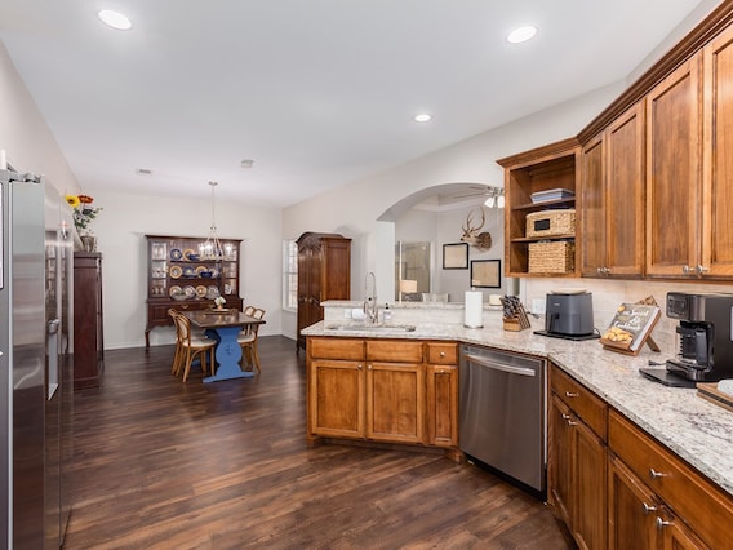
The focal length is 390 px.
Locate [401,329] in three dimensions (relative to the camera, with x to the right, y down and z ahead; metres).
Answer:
(0.28, 0.44, 3.15)

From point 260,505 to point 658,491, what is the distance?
2002 millimetres

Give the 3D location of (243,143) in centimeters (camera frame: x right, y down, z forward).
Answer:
(-134, -142, 416)

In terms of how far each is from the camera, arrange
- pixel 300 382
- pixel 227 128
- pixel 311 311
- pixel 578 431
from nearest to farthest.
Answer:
pixel 578 431, pixel 227 128, pixel 300 382, pixel 311 311

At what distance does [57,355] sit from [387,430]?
7.13 feet

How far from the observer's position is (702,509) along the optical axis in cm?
106

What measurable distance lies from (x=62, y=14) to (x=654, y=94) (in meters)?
3.13

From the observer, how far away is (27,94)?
9.50 ft

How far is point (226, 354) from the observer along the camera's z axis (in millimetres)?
4977

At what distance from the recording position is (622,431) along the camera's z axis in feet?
4.88

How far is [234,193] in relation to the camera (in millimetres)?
6727

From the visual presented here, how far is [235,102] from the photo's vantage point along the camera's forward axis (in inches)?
124

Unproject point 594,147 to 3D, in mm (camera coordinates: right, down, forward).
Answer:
(1525, -854, 2644)

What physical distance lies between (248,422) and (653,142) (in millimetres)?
3578

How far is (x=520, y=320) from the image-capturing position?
3.09m

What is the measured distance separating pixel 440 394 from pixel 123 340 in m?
6.30

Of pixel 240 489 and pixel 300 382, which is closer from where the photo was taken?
pixel 240 489

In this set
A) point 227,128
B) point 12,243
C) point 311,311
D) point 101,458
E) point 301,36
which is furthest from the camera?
point 311,311

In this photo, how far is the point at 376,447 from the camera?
308cm

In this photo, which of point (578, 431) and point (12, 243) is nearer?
point (12, 243)

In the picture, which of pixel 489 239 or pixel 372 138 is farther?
pixel 489 239

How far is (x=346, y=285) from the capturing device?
6.15 meters

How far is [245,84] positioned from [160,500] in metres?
2.87
